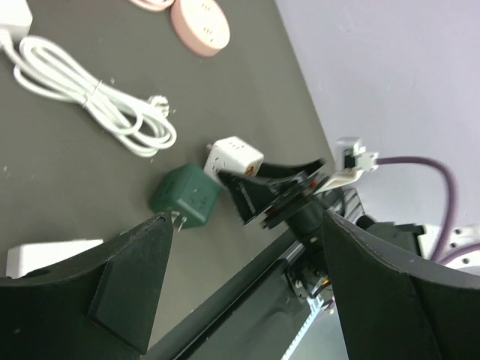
**Question:** quick one: in the image, would the pink round socket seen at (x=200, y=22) go down or up to get to the green cube seen at (x=187, y=191)?
(1) down
(2) up
**Answer:** (1)

**Question:** When the plug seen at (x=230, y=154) is moved to the pink round socket, is the motion up or down in the image?
(1) up
(2) down
**Answer:** (1)

**Question:** Quick check: is the green cube seen at (x=187, y=191) narrow enough for fingers that open to 3 centimetres?
(1) Yes
(2) No
**Answer:** (2)

